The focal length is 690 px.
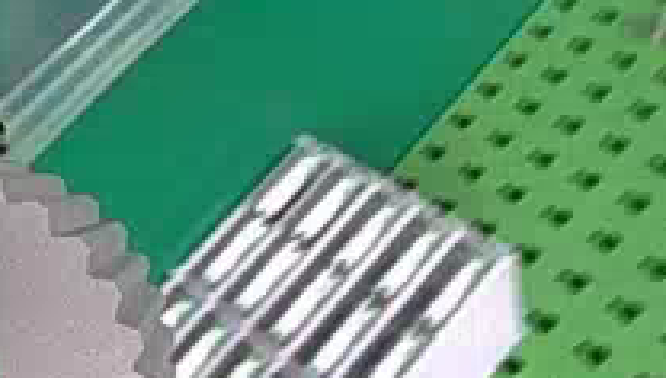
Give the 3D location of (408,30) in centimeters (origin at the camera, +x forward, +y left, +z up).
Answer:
(68.1, -7.0, 15.2)

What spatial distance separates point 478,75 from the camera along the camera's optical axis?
0.809 m

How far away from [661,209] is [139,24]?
538mm

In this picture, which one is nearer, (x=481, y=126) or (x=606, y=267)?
(x=606, y=267)

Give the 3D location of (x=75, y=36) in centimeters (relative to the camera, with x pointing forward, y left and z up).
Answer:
(27.6, 10.5, 6.2)

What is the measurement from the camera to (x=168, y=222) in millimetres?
554

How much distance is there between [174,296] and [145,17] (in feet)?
1.044

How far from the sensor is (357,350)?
492 mm

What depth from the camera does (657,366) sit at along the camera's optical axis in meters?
0.584

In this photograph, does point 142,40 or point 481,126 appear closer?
point 142,40

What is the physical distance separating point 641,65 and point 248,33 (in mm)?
448

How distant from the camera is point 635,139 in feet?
2.325

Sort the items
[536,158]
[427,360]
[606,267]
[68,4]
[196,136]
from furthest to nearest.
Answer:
[536,158], [606,267], [196,136], [427,360], [68,4]

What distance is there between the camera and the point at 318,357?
498 mm

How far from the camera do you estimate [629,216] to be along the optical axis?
0.666m

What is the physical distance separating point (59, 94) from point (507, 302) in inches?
15.25

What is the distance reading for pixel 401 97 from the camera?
0.721m
